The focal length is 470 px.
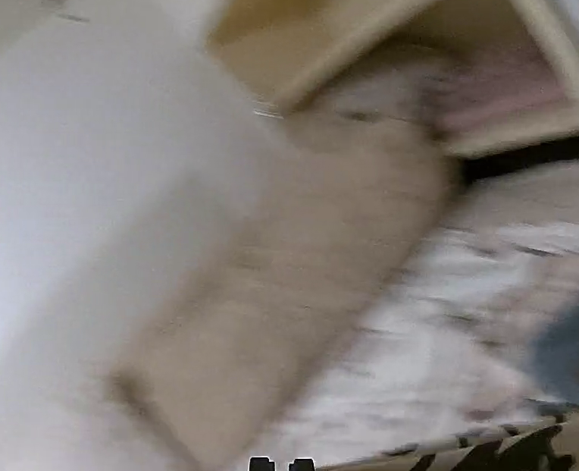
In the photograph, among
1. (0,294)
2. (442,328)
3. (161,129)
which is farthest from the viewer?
(161,129)

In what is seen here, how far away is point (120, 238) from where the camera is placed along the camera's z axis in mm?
1083

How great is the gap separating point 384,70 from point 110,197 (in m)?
0.727

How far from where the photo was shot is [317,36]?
1317mm

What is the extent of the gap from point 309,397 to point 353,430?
0.146 metres

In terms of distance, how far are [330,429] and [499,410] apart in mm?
254

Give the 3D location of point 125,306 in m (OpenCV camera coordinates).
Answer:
(-0.397, 0.161, 1.067)

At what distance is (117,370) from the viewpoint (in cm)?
82.5

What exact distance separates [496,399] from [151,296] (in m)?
0.867

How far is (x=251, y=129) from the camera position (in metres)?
1.242

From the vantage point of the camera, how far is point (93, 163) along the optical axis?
3.533 feet

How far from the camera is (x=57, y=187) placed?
40.86 inches

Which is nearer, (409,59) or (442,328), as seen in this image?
(442,328)

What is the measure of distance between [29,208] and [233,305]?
1.912ft

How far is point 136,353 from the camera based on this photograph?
36.52 inches

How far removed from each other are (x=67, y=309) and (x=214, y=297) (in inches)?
14.81

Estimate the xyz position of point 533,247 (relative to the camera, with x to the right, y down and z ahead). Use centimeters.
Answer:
(32.8, 0.1, 57.0)

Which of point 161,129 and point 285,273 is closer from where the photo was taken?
point 285,273

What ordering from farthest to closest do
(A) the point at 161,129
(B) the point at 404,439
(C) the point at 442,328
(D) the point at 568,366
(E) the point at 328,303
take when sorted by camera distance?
1. (A) the point at 161,129
2. (E) the point at 328,303
3. (C) the point at 442,328
4. (B) the point at 404,439
5. (D) the point at 568,366

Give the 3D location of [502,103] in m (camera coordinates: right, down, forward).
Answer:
(0.361, -0.247, 0.729)

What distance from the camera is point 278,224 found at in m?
0.970

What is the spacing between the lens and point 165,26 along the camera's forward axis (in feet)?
3.864

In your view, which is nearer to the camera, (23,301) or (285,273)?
(285,273)
